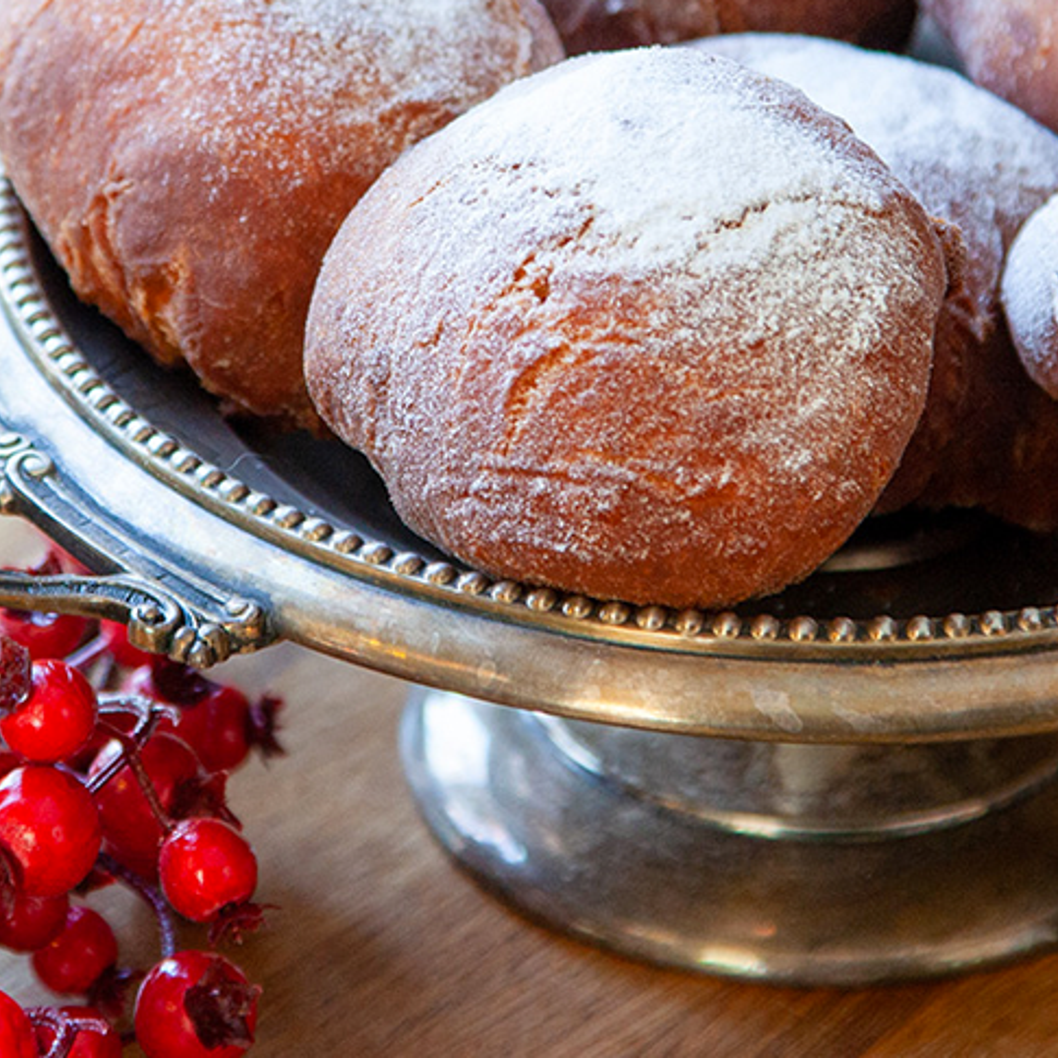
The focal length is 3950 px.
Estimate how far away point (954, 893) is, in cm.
57.6
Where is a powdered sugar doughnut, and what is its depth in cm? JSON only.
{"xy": [633, 330], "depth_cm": 48.6}
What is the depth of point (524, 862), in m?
0.583
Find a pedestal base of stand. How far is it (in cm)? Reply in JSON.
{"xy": [808, 875], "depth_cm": 57.8}
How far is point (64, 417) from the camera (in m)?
0.523
